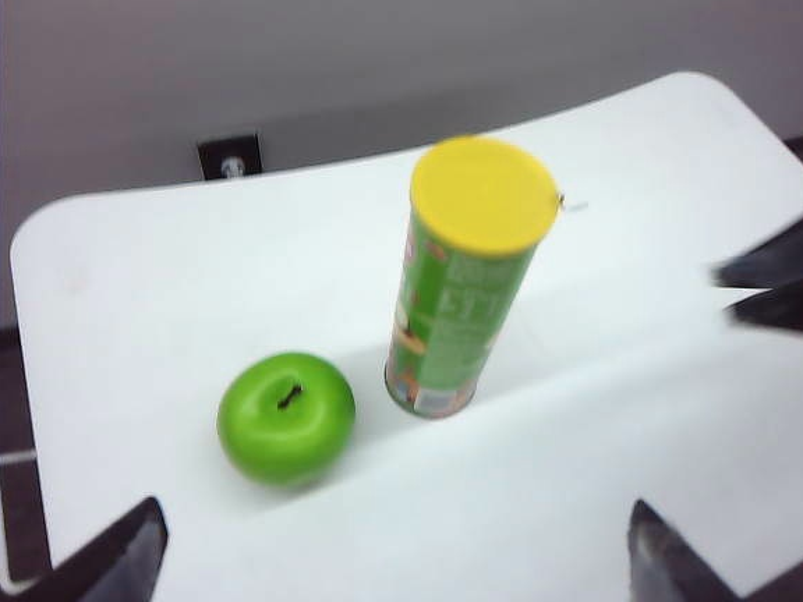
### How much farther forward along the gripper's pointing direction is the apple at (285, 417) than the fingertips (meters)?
0.212 metres

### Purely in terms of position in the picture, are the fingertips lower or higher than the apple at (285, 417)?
lower

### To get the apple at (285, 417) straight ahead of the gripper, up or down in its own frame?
down

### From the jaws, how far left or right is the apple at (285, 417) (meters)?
left by 0.091 metres

